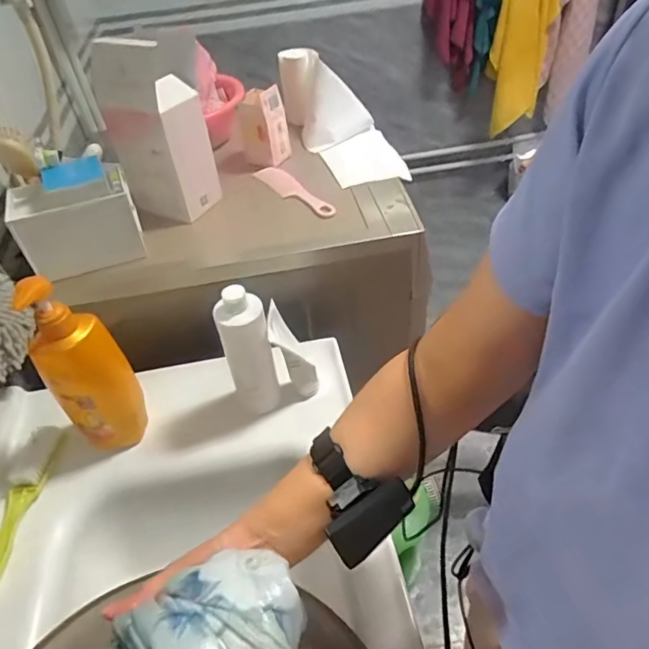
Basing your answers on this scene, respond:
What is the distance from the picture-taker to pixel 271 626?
1.106 feet

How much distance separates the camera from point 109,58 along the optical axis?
2.238 feet

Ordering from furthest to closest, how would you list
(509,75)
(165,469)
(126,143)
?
1. (509,75)
2. (126,143)
3. (165,469)

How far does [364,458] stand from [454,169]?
2.121 metres

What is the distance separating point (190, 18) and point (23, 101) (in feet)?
2.633

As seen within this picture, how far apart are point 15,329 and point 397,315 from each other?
1.810ft

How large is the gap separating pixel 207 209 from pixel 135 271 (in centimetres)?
17.0

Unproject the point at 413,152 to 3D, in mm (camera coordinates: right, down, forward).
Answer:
(383, -738, 2194)

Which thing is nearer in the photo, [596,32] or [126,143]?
[126,143]

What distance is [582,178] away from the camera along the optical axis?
0.247 m

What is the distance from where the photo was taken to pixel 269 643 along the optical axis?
0.332m

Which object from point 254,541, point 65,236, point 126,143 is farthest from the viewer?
point 126,143

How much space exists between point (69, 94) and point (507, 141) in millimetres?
1785

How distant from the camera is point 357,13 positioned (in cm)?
176.3

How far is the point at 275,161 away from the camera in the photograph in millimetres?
978

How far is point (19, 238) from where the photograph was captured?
2.359ft

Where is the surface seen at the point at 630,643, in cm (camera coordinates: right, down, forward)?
(16.0, 16.7, 26.7)

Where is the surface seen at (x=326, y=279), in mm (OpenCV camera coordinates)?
(4, -70, 805)

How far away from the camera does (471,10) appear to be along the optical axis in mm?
1842

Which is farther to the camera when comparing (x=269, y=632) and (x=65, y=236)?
(x=65, y=236)

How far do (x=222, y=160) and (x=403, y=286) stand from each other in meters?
0.453

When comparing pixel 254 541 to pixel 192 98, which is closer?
pixel 254 541

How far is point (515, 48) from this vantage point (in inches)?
75.77
